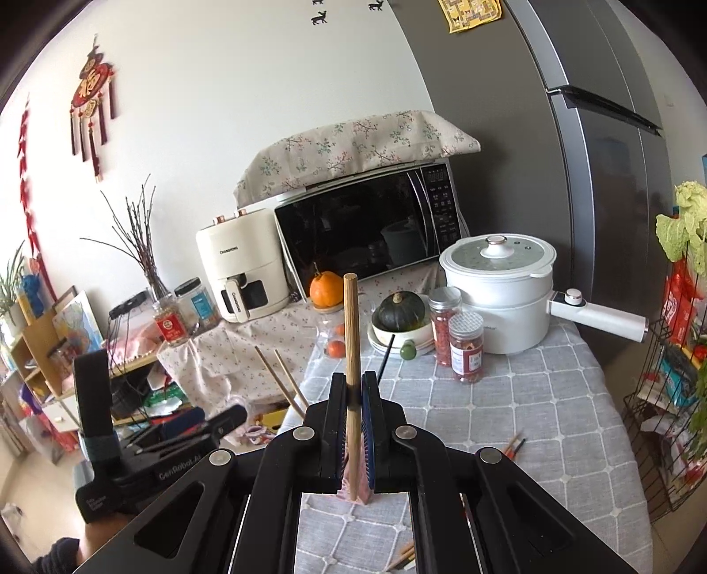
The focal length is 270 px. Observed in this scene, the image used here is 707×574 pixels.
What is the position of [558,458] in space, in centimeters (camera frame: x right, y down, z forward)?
(27.8, 20.3, 25.3)

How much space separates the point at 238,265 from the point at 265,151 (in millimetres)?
303

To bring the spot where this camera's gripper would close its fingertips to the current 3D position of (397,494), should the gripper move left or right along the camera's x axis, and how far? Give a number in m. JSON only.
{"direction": "right", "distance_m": 0.055}

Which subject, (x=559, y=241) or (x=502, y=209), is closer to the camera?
(x=559, y=241)

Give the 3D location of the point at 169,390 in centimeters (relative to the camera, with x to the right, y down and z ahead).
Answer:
(-65.4, 28.1, 76.4)

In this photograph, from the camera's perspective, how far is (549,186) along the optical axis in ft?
1.54

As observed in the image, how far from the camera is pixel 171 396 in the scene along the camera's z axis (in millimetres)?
751

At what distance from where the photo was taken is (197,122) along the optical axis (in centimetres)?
67.3

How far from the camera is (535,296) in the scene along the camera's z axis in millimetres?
389

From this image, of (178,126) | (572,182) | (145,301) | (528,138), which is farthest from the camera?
(145,301)

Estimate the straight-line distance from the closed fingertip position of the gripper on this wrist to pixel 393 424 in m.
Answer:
0.05

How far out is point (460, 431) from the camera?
366 mm

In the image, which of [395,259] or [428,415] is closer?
[428,415]

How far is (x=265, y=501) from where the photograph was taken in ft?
0.17

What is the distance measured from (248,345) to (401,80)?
106.3 cm

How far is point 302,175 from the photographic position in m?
0.53

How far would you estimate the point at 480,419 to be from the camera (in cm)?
37.0

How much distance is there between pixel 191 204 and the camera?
2.594 feet

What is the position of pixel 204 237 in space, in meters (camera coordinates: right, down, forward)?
(-0.408, -0.198, 0.635)

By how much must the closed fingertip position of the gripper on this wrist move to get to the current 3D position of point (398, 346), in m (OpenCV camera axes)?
(0.084, 0.034, 0.399)

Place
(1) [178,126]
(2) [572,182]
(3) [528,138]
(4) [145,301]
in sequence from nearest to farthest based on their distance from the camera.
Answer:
(2) [572,182], (3) [528,138], (1) [178,126], (4) [145,301]

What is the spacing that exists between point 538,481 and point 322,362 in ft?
1.66

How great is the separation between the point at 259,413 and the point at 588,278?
3.178ft

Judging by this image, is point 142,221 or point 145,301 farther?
point 145,301

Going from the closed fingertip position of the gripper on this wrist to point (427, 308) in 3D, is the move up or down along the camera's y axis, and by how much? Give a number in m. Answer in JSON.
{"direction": "up", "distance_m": 0.040}

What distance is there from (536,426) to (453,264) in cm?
31.3

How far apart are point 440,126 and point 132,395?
4.327 feet
